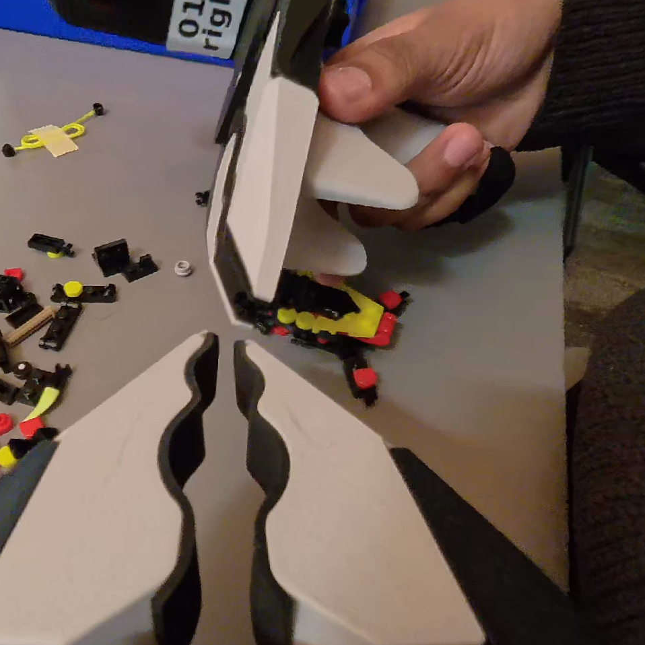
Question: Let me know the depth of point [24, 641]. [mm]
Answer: about 54mm

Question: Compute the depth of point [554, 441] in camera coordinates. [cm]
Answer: about 23cm

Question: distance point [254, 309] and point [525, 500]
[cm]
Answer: about 13cm

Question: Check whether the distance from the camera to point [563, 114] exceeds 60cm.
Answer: no

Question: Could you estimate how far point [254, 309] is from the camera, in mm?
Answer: about 151mm

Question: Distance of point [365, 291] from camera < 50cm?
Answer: yes

